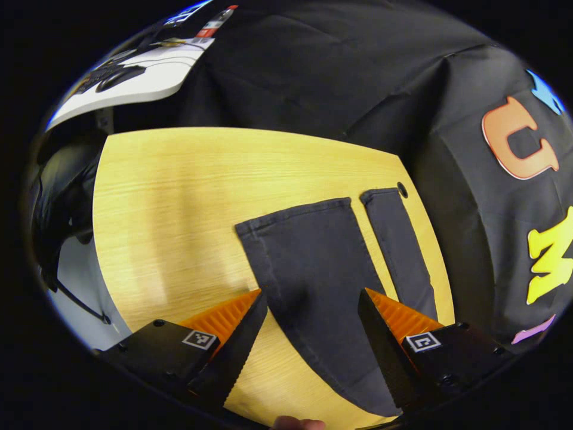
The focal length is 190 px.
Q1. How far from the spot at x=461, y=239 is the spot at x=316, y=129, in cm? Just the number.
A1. 71.7

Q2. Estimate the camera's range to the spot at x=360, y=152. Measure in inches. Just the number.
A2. 16.0

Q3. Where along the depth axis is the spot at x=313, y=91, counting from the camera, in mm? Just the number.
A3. 545

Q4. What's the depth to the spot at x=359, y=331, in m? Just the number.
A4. 0.194

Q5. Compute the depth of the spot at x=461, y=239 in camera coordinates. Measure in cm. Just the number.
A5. 42.1

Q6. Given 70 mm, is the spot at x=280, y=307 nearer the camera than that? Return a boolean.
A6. false

